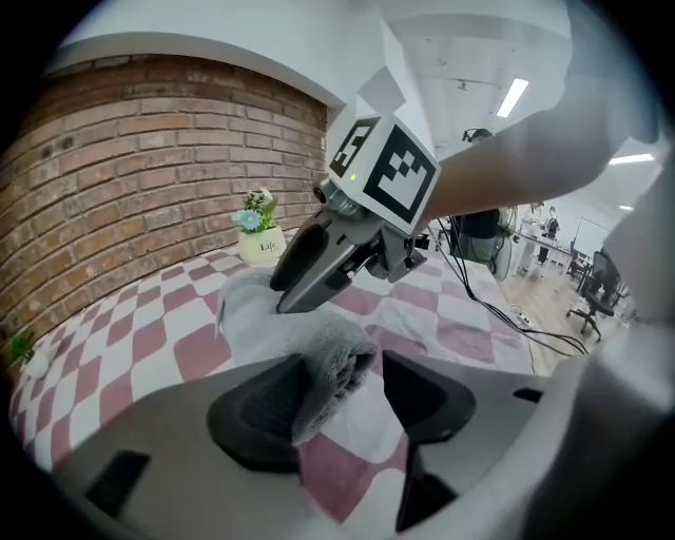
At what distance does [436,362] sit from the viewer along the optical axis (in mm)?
70

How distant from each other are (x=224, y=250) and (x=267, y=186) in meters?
0.321

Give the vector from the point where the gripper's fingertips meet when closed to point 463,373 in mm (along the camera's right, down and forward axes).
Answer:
(46, -9, -58)

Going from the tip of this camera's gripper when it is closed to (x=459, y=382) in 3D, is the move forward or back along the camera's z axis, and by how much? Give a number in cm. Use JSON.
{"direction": "back", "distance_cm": 6.3}

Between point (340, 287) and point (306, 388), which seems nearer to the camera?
point (306, 388)

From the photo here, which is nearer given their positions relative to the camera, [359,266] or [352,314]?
[359,266]

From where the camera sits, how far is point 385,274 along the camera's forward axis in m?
0.192

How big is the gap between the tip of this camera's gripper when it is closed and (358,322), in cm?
10.5

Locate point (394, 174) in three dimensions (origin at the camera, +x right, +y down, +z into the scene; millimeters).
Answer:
(36, -66, 94)

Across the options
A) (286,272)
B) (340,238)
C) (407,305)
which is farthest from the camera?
(407,305)

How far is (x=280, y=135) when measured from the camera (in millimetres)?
539

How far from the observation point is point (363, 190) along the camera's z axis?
3.62 inches

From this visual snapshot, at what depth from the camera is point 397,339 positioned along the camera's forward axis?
0.185 metres

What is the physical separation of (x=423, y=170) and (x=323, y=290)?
12.8 cm

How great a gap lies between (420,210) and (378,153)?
0.057m

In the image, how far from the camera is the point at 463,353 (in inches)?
6.13

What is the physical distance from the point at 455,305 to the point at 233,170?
0.753 meters

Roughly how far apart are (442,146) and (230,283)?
6.414 m

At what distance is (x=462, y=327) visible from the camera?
0.195 metres

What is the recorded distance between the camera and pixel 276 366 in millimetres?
68

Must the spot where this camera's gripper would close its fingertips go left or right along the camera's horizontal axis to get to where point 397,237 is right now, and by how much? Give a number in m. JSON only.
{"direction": "right", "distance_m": 0.038}

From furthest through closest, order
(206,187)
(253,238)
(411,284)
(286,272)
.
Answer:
(206,187)
(253,238)
(411,284)
(286,272)

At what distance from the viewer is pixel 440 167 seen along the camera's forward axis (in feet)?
0.341

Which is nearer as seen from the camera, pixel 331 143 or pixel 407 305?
pixel 407 305

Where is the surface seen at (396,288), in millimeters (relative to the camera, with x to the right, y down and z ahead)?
(104, 30, 290)

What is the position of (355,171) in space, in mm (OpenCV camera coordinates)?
(10, -65, 92)

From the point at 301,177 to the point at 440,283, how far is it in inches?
30.02
